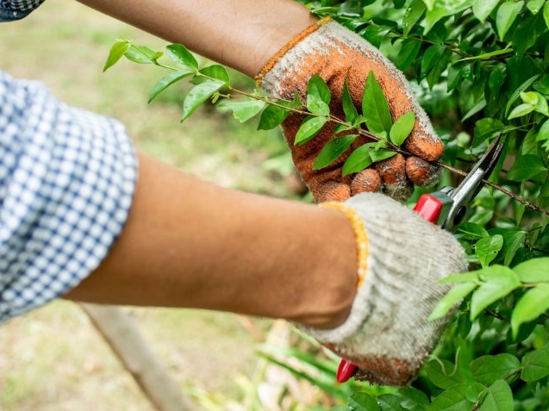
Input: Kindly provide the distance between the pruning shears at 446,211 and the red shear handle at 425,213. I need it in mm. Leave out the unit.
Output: 28
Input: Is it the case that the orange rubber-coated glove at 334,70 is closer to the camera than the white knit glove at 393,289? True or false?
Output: False
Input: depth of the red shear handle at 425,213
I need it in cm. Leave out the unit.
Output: 76.7
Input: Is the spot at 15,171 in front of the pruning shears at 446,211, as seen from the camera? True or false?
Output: True
